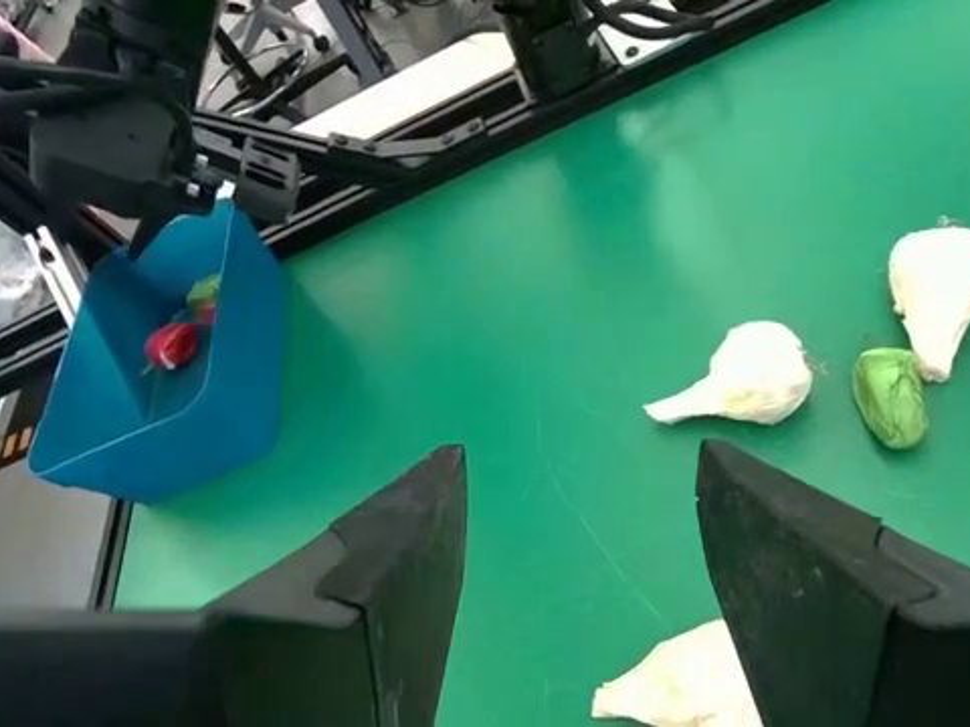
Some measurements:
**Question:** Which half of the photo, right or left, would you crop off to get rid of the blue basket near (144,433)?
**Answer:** Left

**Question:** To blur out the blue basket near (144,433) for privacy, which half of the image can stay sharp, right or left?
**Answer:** Right

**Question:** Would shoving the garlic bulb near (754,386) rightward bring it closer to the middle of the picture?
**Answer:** No

